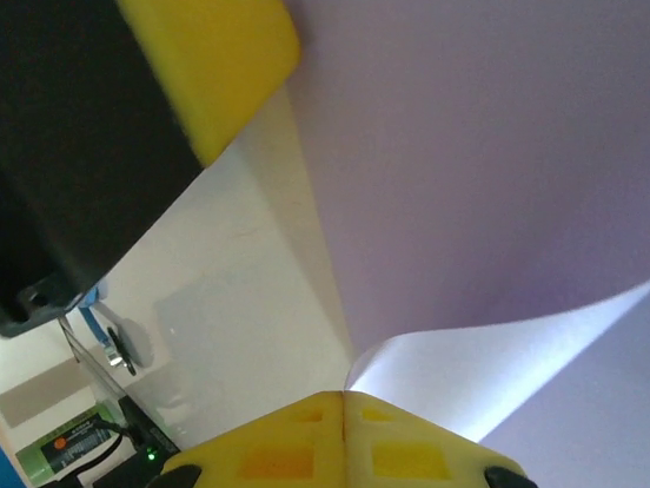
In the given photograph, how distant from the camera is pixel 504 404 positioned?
109mm

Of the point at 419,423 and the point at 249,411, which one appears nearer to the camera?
the point at 419,423

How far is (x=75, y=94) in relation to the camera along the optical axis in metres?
0.077

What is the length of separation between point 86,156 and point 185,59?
0.078ft

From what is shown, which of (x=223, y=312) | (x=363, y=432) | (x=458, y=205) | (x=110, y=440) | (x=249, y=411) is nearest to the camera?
(x=363, y=432)

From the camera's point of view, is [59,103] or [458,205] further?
[458,205]

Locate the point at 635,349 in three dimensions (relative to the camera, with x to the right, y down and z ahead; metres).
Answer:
(0.057, 0.019, 0.082)

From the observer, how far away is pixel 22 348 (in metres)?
0.624

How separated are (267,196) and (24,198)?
0.250ft

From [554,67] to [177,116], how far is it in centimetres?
6.4

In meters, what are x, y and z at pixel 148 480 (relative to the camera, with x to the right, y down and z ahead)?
(-0.156, 0.210, 0.409)

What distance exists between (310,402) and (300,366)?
9.7cm

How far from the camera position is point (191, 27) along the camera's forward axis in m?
0.082

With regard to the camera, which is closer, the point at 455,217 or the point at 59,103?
the point at 59,103

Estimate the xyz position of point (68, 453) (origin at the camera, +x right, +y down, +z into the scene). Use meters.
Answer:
(-0.322, 0.263, 0.581)

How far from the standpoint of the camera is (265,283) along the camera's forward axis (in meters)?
0.173

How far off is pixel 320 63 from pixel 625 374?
3.63 inches

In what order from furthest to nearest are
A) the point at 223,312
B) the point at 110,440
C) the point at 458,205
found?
1. the point at 110,440
2. the point at 223,312
3. the point at 458,205

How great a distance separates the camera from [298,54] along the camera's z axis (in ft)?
0.346

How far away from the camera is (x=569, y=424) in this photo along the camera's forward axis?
0.323 feet

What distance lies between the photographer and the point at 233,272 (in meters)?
0.188

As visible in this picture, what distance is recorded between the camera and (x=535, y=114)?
3.10 inches

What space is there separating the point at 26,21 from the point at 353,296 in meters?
0.098
